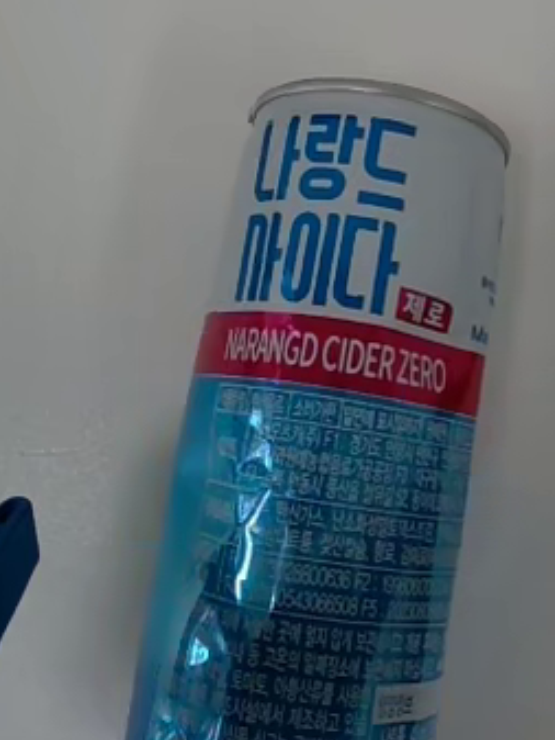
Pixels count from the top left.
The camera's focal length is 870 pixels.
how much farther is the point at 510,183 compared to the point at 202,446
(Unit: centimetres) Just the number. 3.8
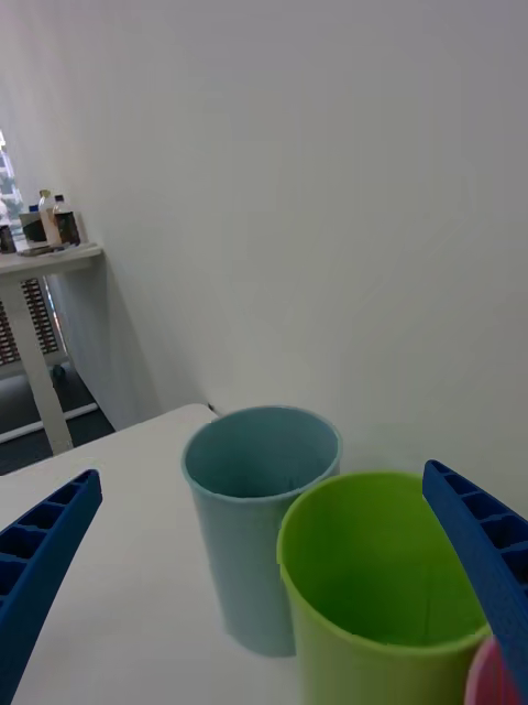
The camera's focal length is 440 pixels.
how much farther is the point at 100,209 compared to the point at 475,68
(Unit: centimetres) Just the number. 102.2
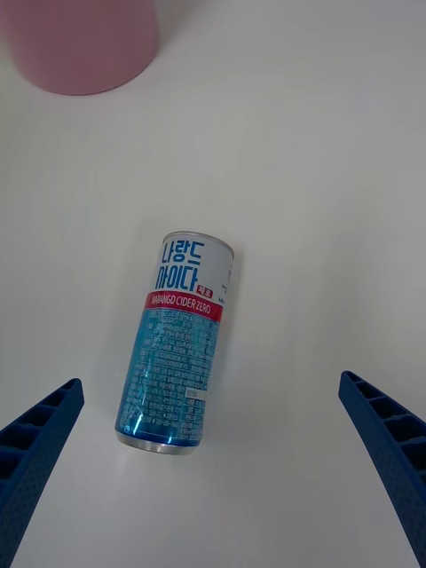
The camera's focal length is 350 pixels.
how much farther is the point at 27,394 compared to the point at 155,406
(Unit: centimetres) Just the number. 5.3
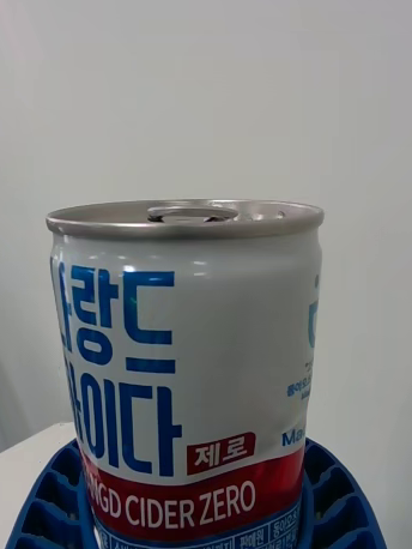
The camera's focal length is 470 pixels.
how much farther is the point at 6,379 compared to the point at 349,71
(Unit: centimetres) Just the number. 87.5
